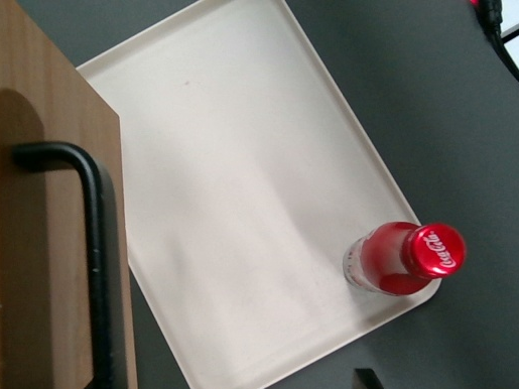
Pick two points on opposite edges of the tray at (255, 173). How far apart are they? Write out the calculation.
Actual size ≈ 38.9 cm
Opposite edges: (155, 26), (329, 352)
Apparent size = √((329 - 155)² + (352 - 26)²) = 370 px
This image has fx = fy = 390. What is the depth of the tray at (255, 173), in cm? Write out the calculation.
Depth = focal length × actual size / apparent size = 390 × 38.9 / 370 = 41.0 cm
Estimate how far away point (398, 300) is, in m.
0.379
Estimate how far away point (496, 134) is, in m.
0.387
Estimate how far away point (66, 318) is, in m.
0.168
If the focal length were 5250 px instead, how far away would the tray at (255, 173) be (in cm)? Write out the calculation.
Depth = focal length × actual size / apparent size = 5250 × 38.9 / 370 = 552.0 cm
